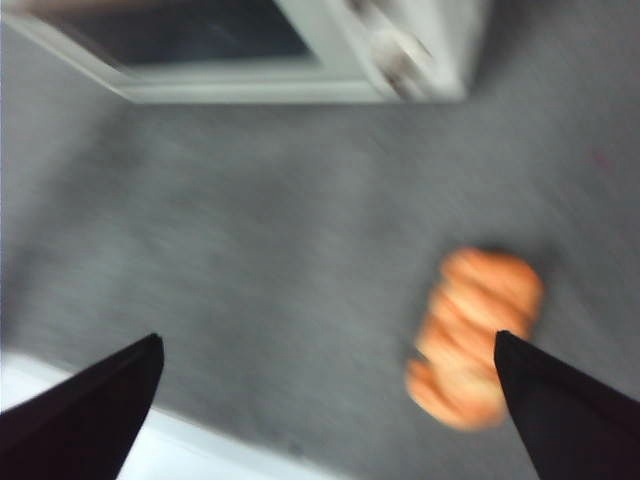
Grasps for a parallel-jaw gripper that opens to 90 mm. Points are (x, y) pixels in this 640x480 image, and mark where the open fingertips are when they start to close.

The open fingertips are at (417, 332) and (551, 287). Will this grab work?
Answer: Yes

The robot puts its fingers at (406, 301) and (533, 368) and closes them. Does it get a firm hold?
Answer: Yes

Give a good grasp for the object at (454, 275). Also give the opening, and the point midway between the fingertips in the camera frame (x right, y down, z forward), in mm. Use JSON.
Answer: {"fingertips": [[421, 313], [539, 355]], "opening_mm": 74, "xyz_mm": [95, 60, 288]}

